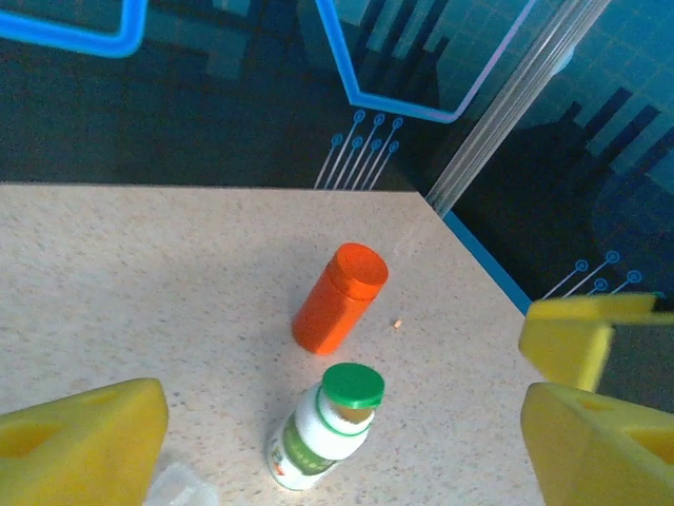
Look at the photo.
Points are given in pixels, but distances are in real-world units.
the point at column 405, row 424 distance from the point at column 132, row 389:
35.4 cm
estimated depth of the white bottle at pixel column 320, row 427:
25.4 cm
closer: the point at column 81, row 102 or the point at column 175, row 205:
The point at column 81, row 102
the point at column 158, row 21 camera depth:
35.6 cm
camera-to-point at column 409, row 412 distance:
40.0 cm
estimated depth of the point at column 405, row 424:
38.9 cm
